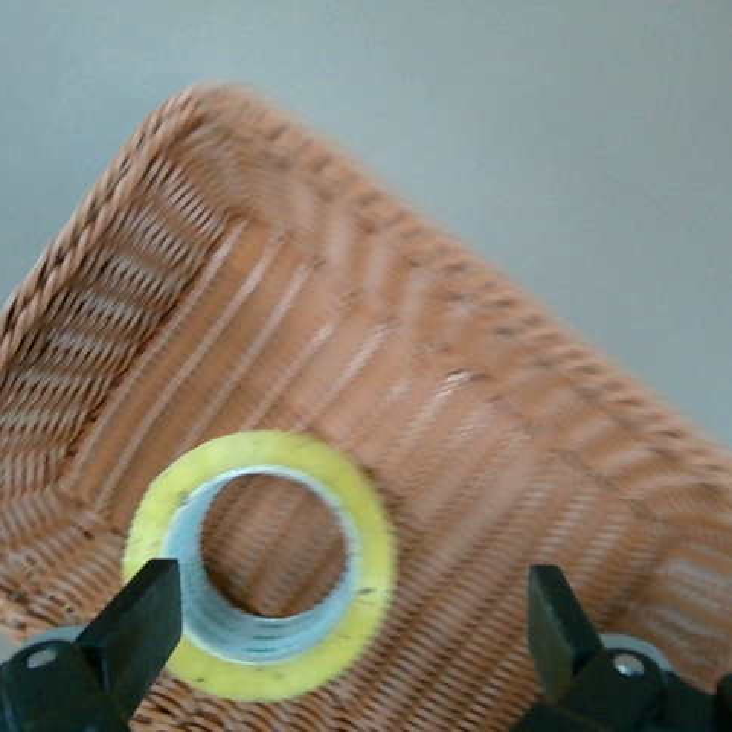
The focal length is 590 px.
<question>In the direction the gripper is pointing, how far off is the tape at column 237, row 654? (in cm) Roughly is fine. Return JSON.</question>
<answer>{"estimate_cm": 8}</answer>
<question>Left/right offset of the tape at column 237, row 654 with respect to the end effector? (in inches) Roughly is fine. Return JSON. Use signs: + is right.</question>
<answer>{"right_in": -2}</answer>
